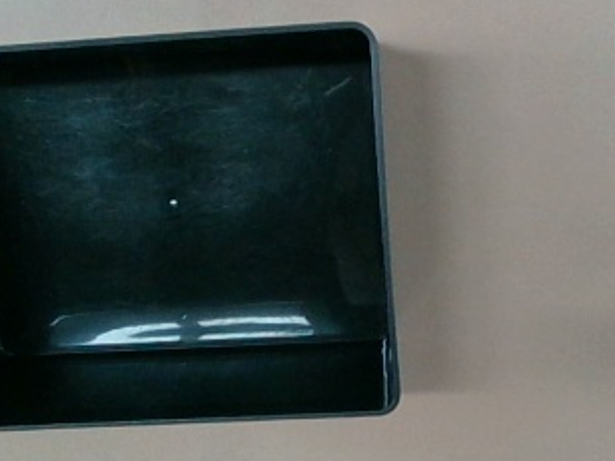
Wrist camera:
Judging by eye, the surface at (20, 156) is fifty-six centimetres from the camera.
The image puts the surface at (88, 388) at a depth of fifty-four centimetres.
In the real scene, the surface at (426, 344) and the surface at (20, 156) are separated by thirty-two centimetres, point to point.
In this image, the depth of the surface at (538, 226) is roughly fifty-four centimetres.
